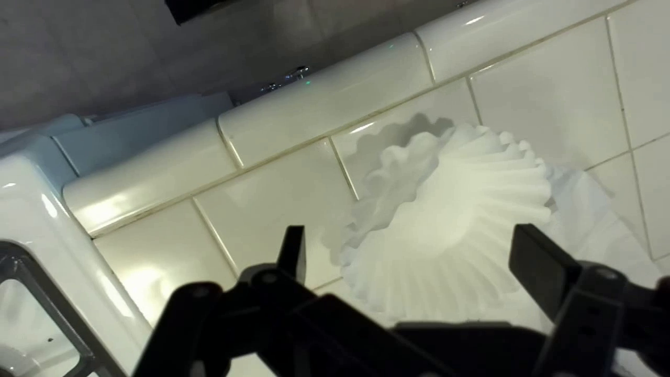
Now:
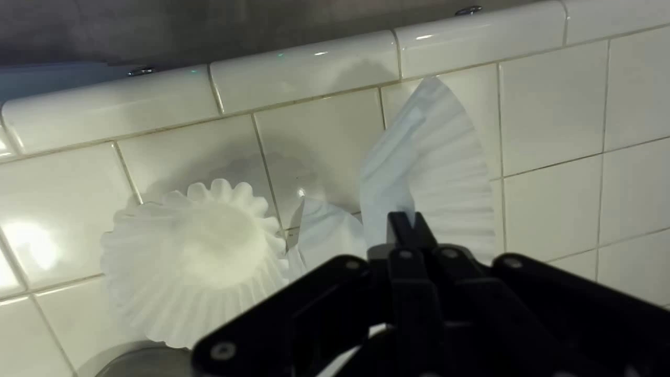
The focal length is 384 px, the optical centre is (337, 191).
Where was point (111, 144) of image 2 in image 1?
[324, 140]
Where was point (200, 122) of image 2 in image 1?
[413, 97]
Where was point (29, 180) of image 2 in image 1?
[248, 195]
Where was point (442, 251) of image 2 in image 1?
on the gripper
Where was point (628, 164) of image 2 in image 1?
out of view
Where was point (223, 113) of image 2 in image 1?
[437, 81]
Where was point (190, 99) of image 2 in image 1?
[402, 72]
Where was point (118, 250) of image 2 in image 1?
[364, 252]
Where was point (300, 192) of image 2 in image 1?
hidden
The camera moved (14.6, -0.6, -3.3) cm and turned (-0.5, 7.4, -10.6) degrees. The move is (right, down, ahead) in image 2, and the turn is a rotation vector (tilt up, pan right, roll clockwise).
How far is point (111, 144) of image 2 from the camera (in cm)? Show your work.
Match in image 1: (324, 140)
Lens distortion: small
With the camera's turn undone = (324, 140) rotated by (0.5, -7.4, 10.6) degrees = (284, 130)
Disparity in x = 284 − 111 = 173 px
Pixels from centre = 284 − 337 = -53 px
Depth = (focal length × move right − pixels from centre × move ahead) / disparity = (384 × 14.6 − (-53) × (-3.3)) / 173 = (5606.4 − 174.9) / 173 = 5431.5 / 173 = 31.4 cm
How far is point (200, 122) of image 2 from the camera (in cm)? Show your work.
Match in image 1: (413, 97)
Lens distortion: small
With the camera's turn undone = (413, 97) rotated by (0.5, -7.4, 10.6) degrees = (379, 106)
Disparity in x = 379 − 200 = 179 px
Pixels from centre = 379 − 337 = 42 px
Depth = (focal length × move right − pixels from centre × move ahead) / disparity = (384 × 14.6 − 42 × (-3.3)) / 179 = (5606.4 − (-138.6)) / 179 = 5745 / 179 = 32.1 cm
